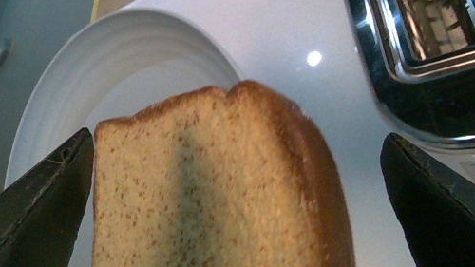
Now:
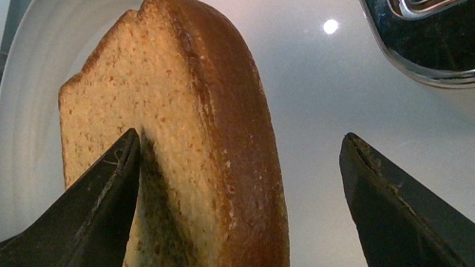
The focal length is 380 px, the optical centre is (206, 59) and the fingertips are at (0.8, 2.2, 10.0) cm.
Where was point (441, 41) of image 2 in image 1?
[431, 107]
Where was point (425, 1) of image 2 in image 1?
[419, 68]
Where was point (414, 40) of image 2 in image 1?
[407, 103]
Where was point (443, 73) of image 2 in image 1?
[429, 136]
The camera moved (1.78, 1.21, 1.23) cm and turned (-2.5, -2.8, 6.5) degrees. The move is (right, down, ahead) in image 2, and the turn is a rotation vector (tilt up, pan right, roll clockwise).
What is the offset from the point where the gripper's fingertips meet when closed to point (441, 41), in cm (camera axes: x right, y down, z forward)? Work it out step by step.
Match in image 1: (431, 107)
Lens distortion: small
Without the rotation = (431, 107) rotated by (2.5, 2.8, -6.5) degrees = (459, 64)
Disparity in y = 64 - 41 = 23 px
Pixels from centre = 64 - 59 = 5 px
Depth = (focal length * move down - pixels from centre * move ahead) / disparity = (380 * 1.21 - 5 * 1.23) / 23 = (459.8 - 6.15) / 23 = 453.65 / 23 = 19.7 cm
Right of the camera = (x - centre x) * depth / focal length = (441 - 206) * 19.7 / 380 = 12.2 cm
Down from the camera = (y - centre y) * depth / focal length = (41 - 59) * 19.7 / 380 = -0.9 cm
Offset = (right, down, depth) - fingertips = (12.2, -0.9, 19.7) - (0.8, 2.2, 10.0) = (11.4, -3.1, 9.7) cm
If I closed now, would that point be between the fingertips? no
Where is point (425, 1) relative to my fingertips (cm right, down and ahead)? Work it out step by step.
Match in image 1: (419, 68)
Lens distortion: small
Without the rotation = (419, 68) rotated by (2.5, 2.8, -6.5) degrees = (443, 25)
Disparity in y = 25 - 1 = 24 px
Pixels from centre = 25 - 59 = -34 px
Depth = (focal length * move down - pixels from centre * move ahead) / disparity = (380 * 1.21 - (-34) * 1.23) / 24 = (459.8 - (-41.82)) / 24 = 501.62 / 24 = 20.9 cm
Right of the camera ~ 12.2 cm
Down from the camera ~ -3.2 cm
Offset = (right, down, depth) - fingertips = (12.2, -3.2, 20.9) - (0.8, 2.2, 10.0) = (11.4, -5.4, 10.9) cm
If I closed now, would that point be between the fingertips? no
